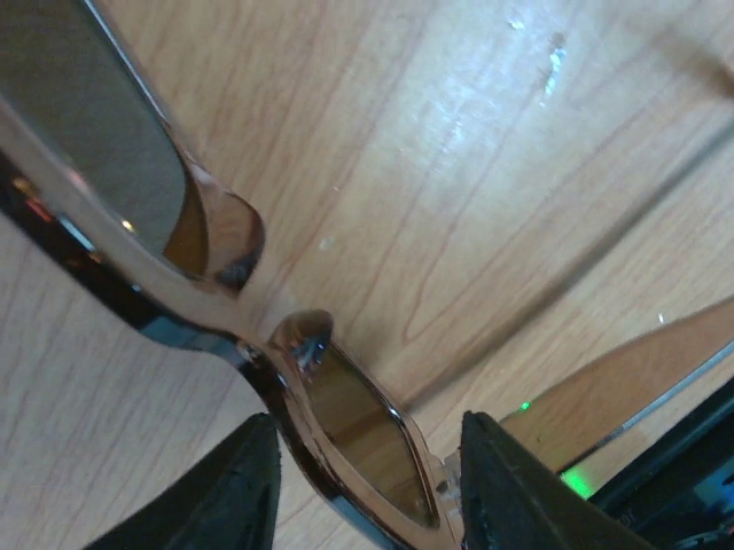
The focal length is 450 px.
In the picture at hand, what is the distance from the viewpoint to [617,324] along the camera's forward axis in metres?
0.133

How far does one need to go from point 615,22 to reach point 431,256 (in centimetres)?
5.8

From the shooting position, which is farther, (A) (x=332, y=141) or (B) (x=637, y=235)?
(B) (x=637, y=235)

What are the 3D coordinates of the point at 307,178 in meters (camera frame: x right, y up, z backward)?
(-0.011, 0.019, -0.087)

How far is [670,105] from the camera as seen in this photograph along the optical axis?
97 millimetres

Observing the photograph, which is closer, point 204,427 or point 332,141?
point 332,141

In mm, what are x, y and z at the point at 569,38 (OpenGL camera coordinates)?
(39, 45, -84)

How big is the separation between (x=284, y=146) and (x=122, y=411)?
0.249 ft

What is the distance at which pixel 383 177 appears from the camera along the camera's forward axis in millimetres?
90

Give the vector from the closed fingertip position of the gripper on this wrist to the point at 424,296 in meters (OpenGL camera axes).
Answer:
(0.014, 0.030, -0.015)

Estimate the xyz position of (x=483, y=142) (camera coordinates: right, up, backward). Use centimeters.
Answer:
(2.5, 2.7, -9.1)

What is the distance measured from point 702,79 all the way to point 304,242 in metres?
0.092

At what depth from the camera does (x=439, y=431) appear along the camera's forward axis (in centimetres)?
14.0

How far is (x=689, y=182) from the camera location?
0.110 meters

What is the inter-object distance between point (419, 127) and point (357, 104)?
0.043ft

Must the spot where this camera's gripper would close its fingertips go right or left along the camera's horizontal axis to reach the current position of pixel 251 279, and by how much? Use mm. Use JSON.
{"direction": "left", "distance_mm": 25}

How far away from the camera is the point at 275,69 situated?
0.248 feet

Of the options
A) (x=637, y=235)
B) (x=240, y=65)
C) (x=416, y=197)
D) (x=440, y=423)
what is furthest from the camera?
(x=440, y=423)

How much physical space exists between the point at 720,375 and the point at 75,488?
0.210 meters

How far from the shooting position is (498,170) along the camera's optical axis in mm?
96

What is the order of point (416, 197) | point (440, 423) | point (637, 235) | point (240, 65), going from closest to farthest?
point (240, 65) < point (416, 197) < point (637, 235) < point (440, 423)

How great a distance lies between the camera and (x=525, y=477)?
6.4 cm

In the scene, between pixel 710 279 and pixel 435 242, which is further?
pixel 710 279

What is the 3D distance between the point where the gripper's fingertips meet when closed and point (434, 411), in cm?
4.5

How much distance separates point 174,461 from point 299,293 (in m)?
0.062

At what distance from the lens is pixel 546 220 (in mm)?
106

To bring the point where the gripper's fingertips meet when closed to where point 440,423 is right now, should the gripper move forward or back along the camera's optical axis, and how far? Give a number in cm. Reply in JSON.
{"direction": "forward", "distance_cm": 4.3}
